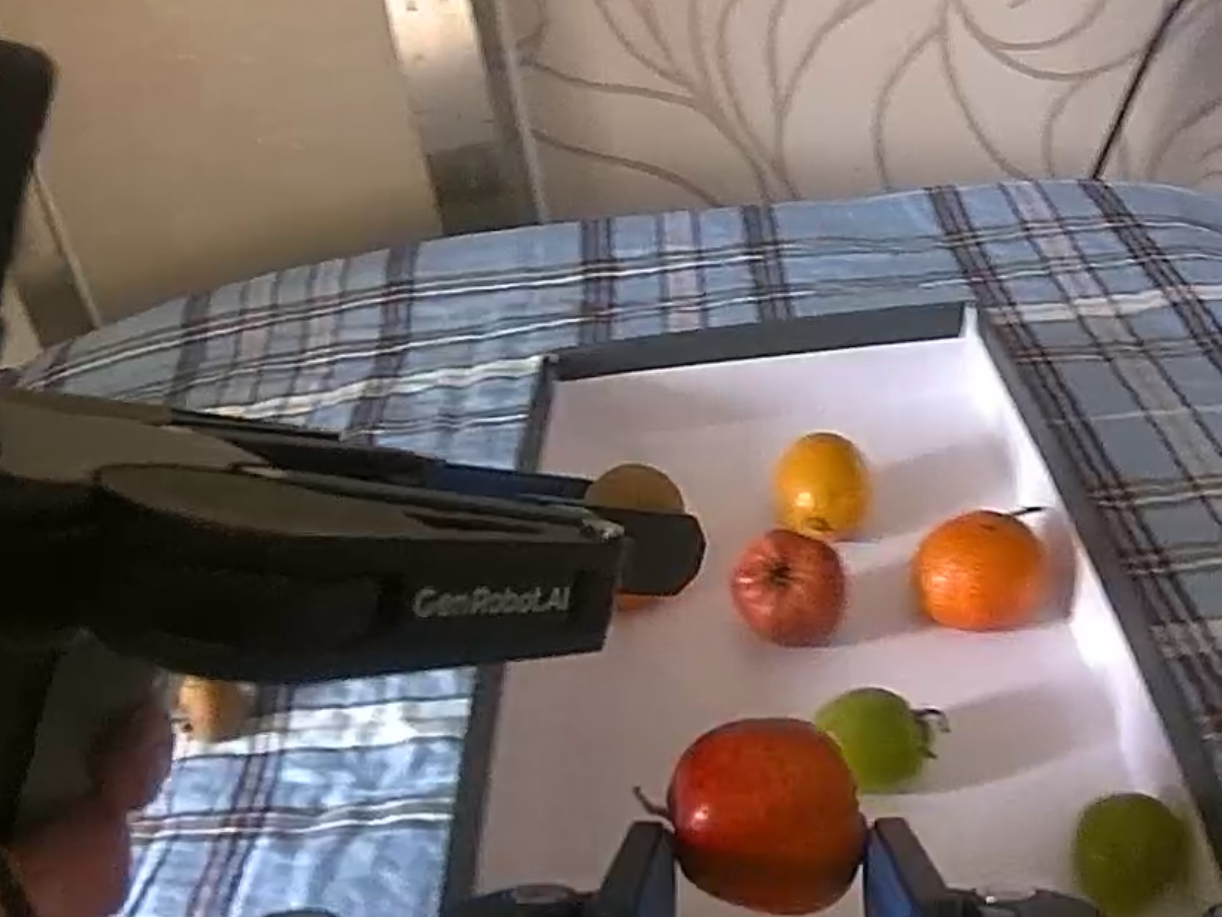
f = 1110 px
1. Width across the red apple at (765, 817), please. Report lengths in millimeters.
25 millimeters
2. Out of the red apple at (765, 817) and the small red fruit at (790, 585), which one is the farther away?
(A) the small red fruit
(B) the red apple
A
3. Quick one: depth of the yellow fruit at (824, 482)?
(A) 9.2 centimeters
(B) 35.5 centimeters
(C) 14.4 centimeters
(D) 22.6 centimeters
B
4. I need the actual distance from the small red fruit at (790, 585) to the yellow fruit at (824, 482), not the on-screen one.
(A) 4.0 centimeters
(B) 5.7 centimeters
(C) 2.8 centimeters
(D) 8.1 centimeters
B
